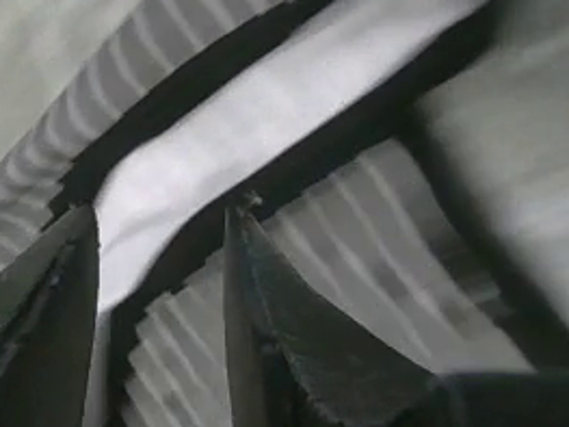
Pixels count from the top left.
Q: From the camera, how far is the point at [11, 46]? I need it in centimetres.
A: 25.3 centimetres.
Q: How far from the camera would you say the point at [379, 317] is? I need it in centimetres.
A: Depth: 21.4 centimetres.
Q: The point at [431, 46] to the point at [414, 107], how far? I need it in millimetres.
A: It comes to 16 millimetres.
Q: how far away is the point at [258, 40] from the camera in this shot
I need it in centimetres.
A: The point at [258, 40] sits about 19.2 centimetres away.
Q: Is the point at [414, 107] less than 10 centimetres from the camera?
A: no
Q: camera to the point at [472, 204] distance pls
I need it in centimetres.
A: About 19.3 centimetres.
